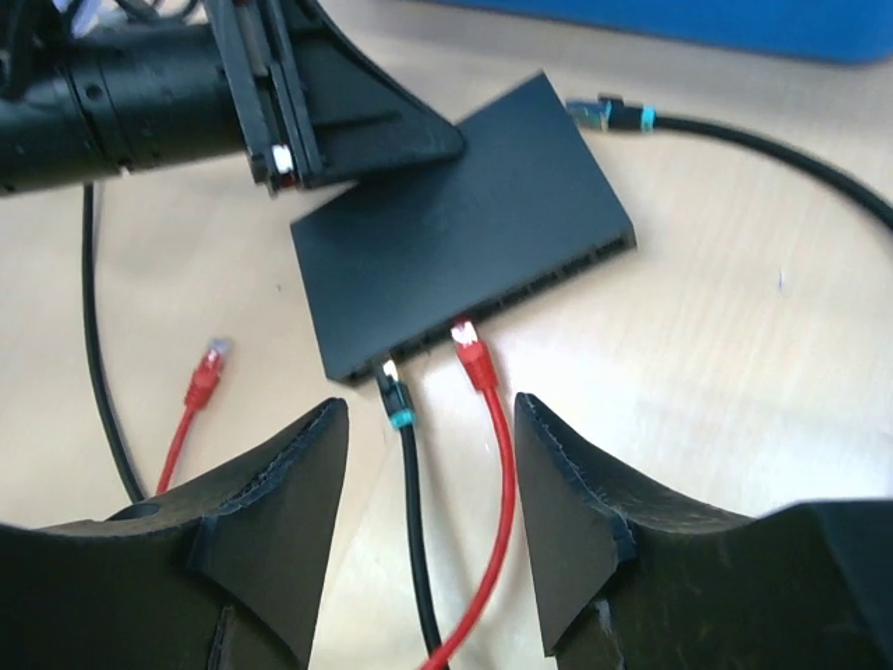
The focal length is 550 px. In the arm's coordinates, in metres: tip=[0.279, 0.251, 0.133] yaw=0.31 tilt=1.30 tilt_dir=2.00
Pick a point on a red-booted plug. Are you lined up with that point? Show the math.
Red-booted plug: pixel (472, 352)
Where the gripper would land, going straight down: (537, 471)
Error right in the picture: about -0.022 m
Error up in the picture: about 0.053 m
Picture right, in the arm's axes = (cos(yaw), sin(yaw)) = (cos(0.31), sin(0.31)) = (0.952, 0.305)
Picture up, in the arm's axes = (-sin(yaw), cos(yaw)) = (-0.305, 0.952)
Move = error right * picture right + error up * picture up = -0.022 * (0.952, 0.305) + 0.053 * (-0.305, 0.952) = (-0.037, 0.044) m
Target = tip + move = (0.279, 0.251) + (-0.037, 0.044) = (0.242, 0.295) m
Distance to move = sqrt((-0.037)^2 + 0.044^2) = 0.057 m
Lined up (within 0.02 m)? 0.057 >= 0.02, so no
